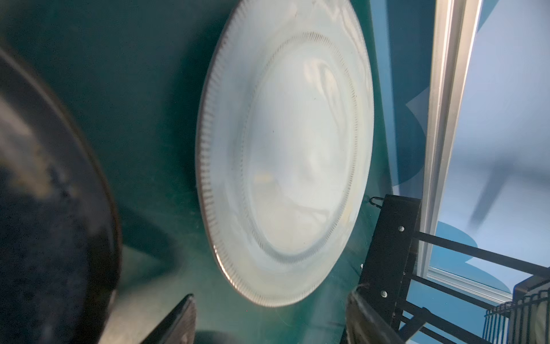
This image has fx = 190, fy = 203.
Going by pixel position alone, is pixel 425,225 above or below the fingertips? above
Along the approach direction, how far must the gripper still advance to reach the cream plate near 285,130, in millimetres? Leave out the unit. 80
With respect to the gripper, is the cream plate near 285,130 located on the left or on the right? right
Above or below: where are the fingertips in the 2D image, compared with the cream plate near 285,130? below
